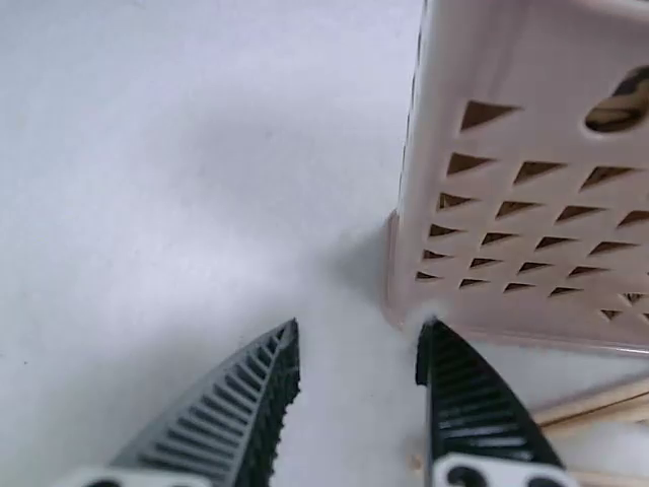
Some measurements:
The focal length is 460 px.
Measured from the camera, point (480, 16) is 7.8 cm away.
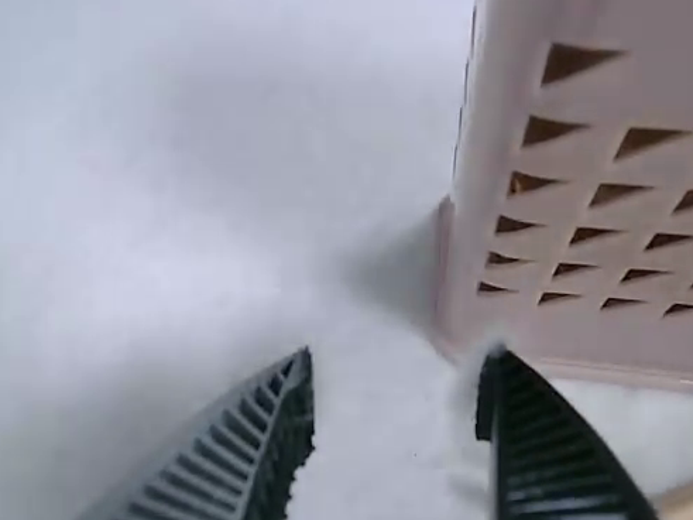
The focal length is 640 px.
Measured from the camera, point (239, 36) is 28.8 cm away.
